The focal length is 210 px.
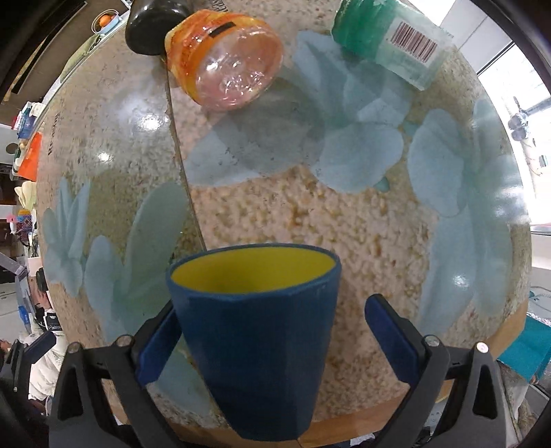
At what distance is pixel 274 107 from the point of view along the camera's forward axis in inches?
5.02

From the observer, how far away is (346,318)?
130 millimetres

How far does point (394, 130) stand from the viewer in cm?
12.0

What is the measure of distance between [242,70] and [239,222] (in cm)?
9.5

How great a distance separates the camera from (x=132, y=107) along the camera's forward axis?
0.139 meters

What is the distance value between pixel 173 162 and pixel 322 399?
0.223 metres

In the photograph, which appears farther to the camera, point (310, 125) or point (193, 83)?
point (310, 125)

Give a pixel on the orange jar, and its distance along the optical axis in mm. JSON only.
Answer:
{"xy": [224, 58], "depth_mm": 76}

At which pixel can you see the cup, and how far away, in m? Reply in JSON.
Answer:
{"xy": [255, 348], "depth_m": 0.060}

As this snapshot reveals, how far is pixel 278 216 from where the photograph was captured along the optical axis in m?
0.131

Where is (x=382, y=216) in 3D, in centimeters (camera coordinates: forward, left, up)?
(12.5, -6.7, 1.2)

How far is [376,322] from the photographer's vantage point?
0.095 m

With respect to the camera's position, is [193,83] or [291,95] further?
[291,95]

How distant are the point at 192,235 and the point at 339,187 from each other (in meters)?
0.102

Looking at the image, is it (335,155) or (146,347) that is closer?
(146,347)

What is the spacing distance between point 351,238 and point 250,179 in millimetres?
74

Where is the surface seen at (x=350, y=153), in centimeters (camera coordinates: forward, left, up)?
(12.5, -4.7, 5.3)

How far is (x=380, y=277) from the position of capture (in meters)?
0.127

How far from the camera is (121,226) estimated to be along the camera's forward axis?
14.4 centimetres
